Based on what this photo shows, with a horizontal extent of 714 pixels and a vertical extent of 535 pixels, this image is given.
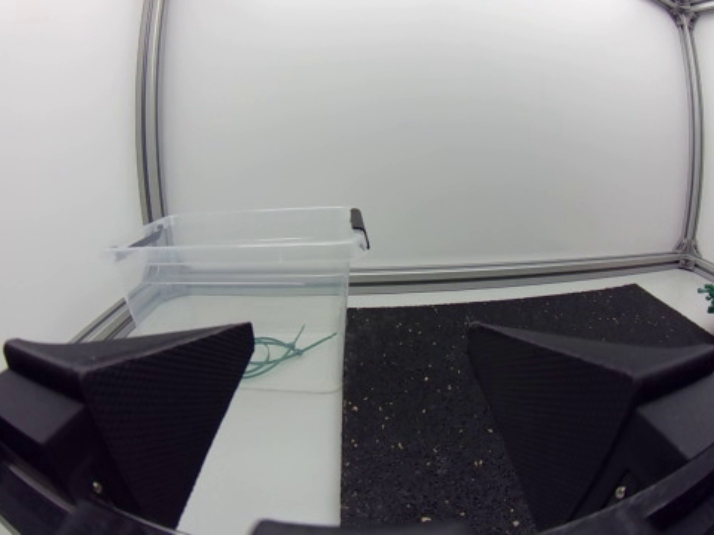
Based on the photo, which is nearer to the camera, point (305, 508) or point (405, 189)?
point (305, 508)

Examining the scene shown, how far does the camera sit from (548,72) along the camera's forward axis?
0.511 metres

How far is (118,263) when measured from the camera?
29.9cm

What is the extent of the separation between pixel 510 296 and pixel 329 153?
0.413 m

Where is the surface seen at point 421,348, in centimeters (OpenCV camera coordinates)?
(8.1, 10.3, 41.4)

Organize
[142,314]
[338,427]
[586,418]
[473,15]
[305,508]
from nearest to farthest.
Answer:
[586,418] → [305,508] → [338,427] → [142,314] → [473,15]

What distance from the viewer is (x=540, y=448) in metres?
0.067

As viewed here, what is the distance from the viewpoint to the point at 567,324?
0.432m

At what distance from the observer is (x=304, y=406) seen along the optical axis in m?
0.330

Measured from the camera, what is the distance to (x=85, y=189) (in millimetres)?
373

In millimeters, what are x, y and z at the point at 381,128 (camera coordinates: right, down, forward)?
(43, -241, 551)

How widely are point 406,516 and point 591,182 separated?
0.715 meters

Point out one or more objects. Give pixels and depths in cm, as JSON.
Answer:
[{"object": "bin", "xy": [247, 260], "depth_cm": 28.6}]

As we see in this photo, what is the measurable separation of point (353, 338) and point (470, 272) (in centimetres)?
28.4

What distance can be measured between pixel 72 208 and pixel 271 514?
45.4 centimetres

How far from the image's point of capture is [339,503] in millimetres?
216

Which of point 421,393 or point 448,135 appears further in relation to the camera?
point 448,135

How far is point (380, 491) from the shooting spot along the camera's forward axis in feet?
0.720
